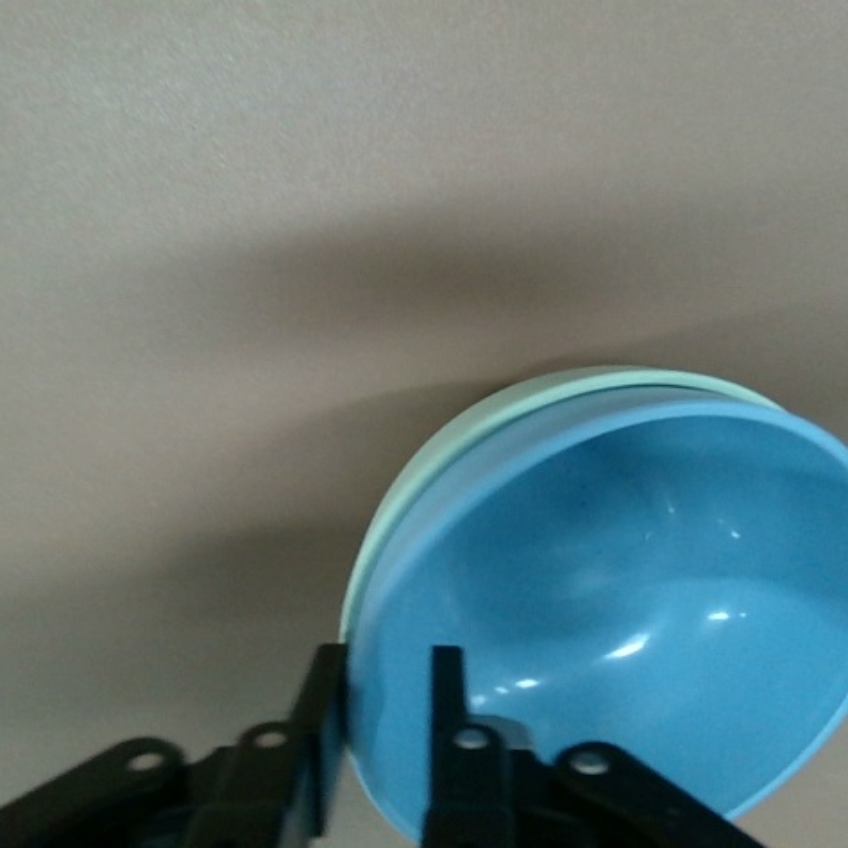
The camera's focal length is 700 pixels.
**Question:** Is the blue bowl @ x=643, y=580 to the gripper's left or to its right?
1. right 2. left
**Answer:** 1

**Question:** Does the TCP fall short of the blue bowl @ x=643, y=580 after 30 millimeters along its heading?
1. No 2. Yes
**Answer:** 2

